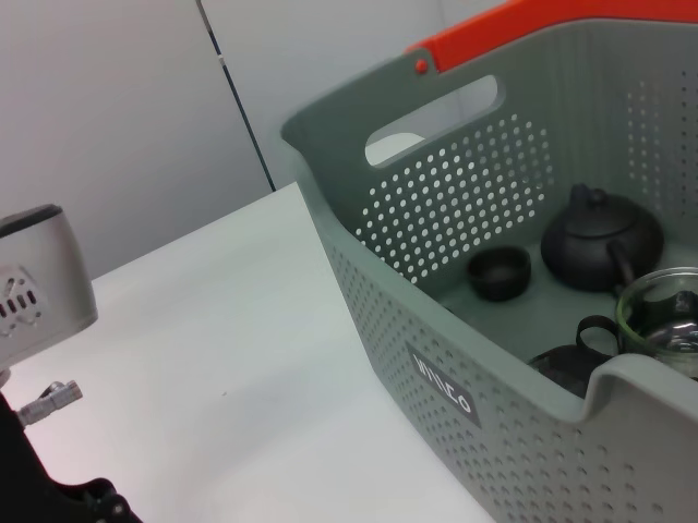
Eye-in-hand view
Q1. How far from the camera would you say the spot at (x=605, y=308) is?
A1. 0.457 m

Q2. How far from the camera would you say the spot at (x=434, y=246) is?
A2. 0.488 m

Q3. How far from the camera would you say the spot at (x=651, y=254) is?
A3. 0.456 m

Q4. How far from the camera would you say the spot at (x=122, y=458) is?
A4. 0.482 m

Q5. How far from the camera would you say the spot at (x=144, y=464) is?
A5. 0.469 m

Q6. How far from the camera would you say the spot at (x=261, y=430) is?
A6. 0.460 m

